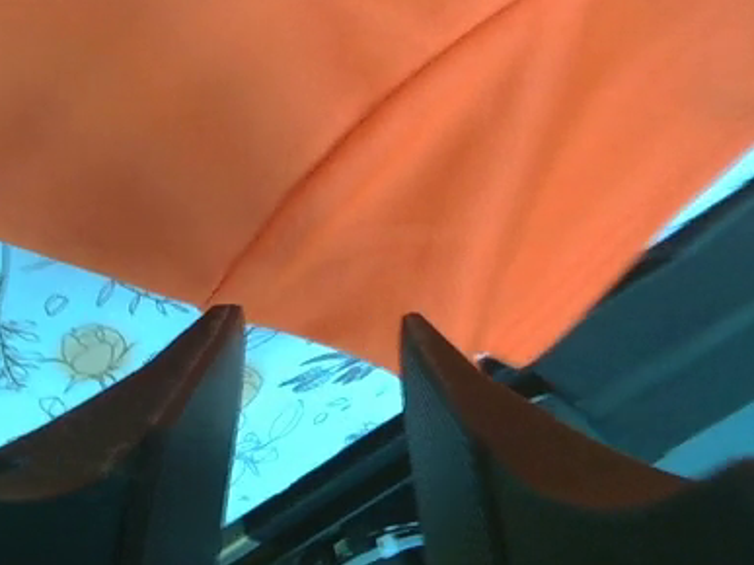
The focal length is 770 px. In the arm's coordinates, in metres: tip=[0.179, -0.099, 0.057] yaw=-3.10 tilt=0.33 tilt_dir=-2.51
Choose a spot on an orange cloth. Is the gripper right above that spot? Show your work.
Orange cloth: at (339, 45)
Going straight down, the gripper lands at: (275, 218)
Gap right in the image ≈ 0.015 m
Gap up in the image ≈ 0.040 m
Image right, in the arm's axes = (cos(yaw), sin(yaw)) = (cos(-3.10), sin(-3.10)) = (-0.999, -0.042)
Image up, in the arm's axes = (-sin(yaw), cos(yaw)) = (0.042, -0.999)
Move = gap right × image right + gap up × image up = 0.015 × (-0.999, -0.042) + 0.040 × (0.042, -0.999) = (-0.013, -0.041) m
Target = tip + move = (0.179, -0.099) + (-0.013, -0.041) = (0.166, -0.140) m
Length of the move = √((-0.013)² + (-0.041)²) = 0.043 m
Lined up (within 0.02 m)? 0.043 ≥ 0.02, so no
